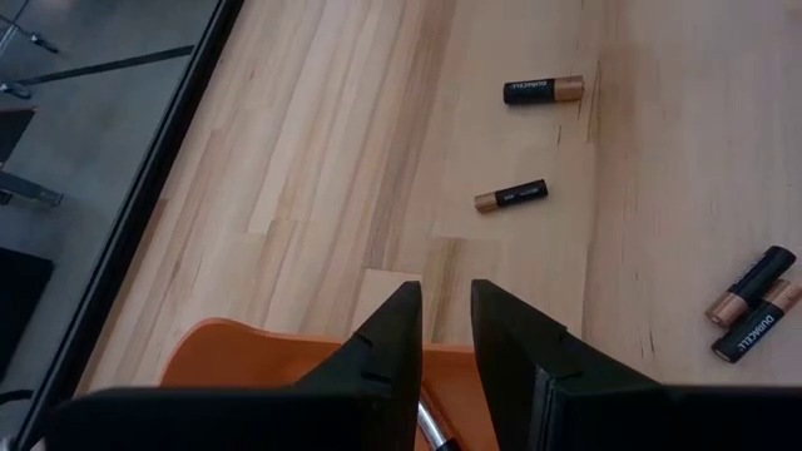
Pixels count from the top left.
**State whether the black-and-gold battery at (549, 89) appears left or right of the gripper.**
right

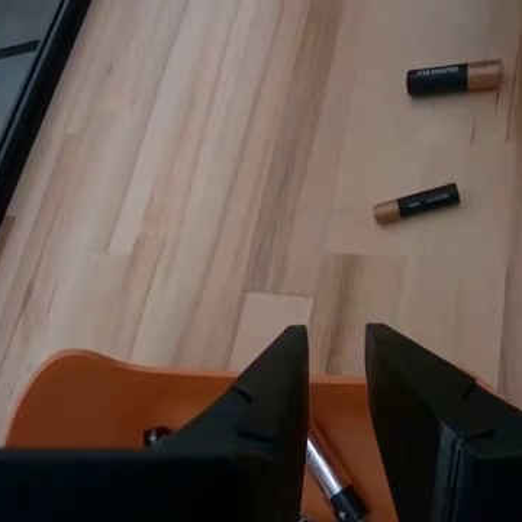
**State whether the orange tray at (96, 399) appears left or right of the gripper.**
left

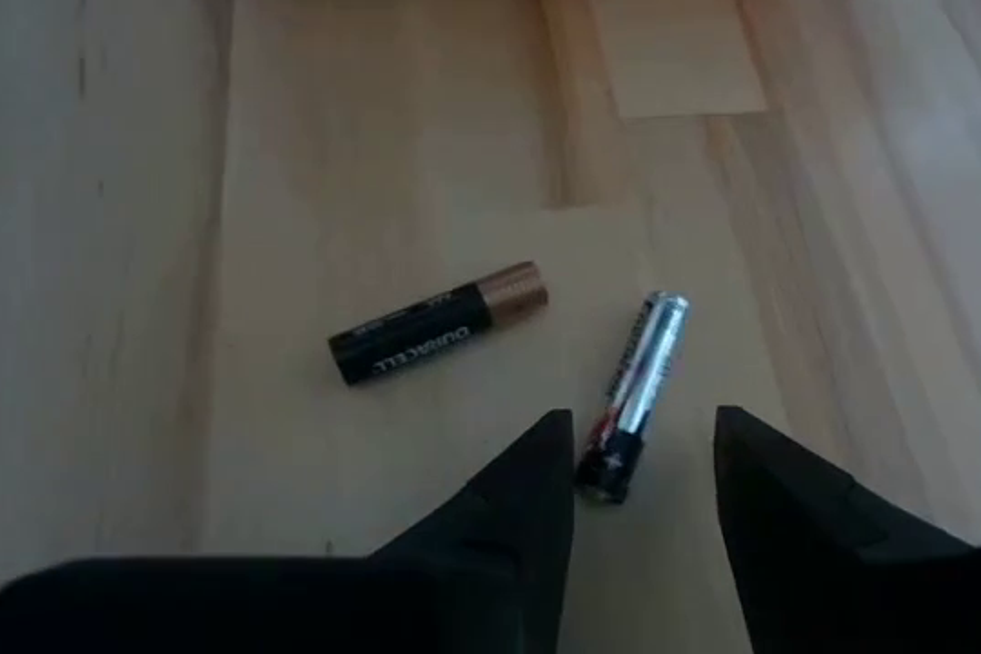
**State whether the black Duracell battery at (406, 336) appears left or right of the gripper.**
left

